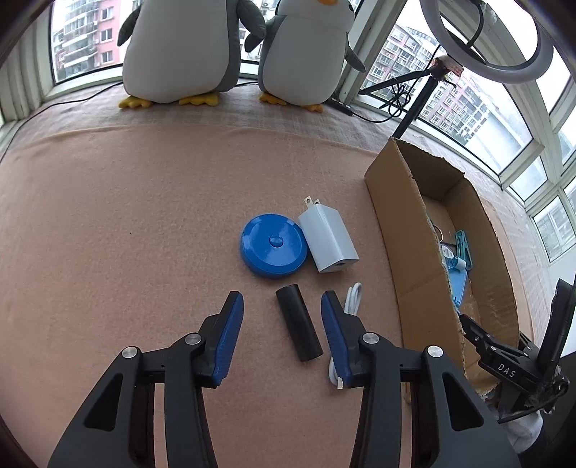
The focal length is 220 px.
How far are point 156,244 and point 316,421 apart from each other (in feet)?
0.554

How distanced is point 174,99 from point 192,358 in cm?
30.1

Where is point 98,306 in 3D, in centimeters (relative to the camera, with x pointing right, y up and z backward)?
(-12.8, -4.7, -10.9)

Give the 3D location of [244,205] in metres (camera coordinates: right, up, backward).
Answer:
(-0.032, 0.028, -0.180)

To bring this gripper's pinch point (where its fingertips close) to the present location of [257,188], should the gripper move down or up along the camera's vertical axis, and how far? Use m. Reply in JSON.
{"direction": "up", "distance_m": 0.080}

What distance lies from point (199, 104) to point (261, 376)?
312 mm

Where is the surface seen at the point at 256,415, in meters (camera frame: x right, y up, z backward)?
(-0.017, -0.111, -0.106)

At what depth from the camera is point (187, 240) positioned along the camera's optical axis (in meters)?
0.152

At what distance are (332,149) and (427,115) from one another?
41.2 cm

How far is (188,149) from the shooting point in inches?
7.69

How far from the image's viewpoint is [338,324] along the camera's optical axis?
88mm

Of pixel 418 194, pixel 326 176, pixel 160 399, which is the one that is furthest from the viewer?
pixel 326 176

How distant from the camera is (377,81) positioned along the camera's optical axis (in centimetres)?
34.4

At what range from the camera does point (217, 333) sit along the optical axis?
0.265 ft

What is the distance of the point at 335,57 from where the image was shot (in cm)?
22.3

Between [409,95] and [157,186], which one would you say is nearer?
[157,186]

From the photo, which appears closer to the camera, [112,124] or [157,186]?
[157,186]

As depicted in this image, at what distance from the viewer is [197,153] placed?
0.642 feet

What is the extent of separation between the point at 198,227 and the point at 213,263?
0.104ft

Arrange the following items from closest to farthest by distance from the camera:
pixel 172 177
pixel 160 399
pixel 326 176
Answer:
pixel 160 399 → pixel 172 177 → pixel 326 176

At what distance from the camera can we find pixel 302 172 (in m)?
0.218

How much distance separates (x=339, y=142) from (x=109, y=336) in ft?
1.021

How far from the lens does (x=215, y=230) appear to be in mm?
161

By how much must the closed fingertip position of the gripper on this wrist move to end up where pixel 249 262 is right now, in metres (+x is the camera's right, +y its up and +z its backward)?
(-0.023, 0.019, -0.017)

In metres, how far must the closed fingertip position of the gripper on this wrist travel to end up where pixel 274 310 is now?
0.021

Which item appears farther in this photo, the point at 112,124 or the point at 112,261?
the point at 112,124

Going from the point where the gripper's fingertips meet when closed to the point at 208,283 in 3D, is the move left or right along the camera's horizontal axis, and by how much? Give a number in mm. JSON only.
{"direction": "left", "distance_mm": 51}
